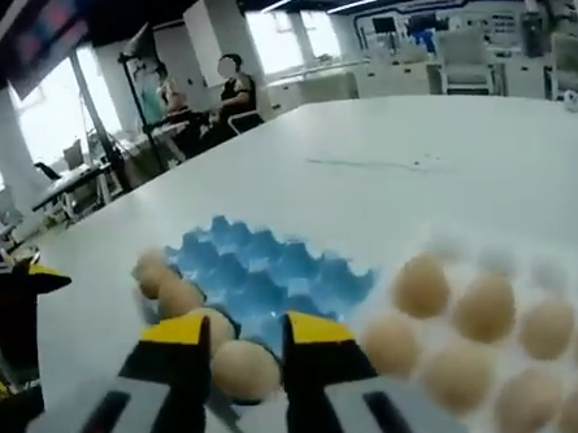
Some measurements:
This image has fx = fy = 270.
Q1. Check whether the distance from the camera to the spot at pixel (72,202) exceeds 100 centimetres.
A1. Yes

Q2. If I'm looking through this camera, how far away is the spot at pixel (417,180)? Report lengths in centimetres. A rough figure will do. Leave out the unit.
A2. 37

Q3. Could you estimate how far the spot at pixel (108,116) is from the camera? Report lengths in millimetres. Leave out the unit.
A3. 3572

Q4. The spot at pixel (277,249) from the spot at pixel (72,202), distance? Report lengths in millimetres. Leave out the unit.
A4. 2345

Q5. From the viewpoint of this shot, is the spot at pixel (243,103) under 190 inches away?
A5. Yes

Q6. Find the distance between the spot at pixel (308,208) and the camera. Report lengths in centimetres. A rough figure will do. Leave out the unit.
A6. 39

